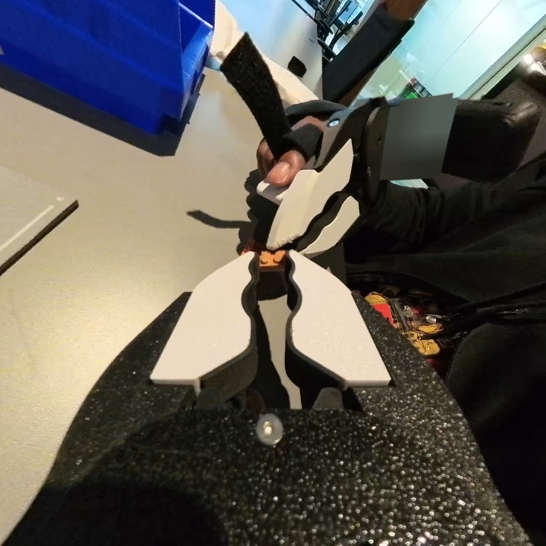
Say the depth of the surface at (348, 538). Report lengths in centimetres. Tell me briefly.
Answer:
Close to 3.6 cm.
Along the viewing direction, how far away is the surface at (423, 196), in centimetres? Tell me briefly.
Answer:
Approximately 39.4 cm.
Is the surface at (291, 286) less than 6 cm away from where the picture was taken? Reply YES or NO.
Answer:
NO.
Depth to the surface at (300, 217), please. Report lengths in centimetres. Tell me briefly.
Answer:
The surface at (300, 217) sits about 14.5 cm away.
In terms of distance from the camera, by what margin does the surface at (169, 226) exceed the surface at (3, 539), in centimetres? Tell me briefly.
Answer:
About 9.8 cm.
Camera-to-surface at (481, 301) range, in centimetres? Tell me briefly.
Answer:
The surface at (481, 301) sits about 24.1 cm away.
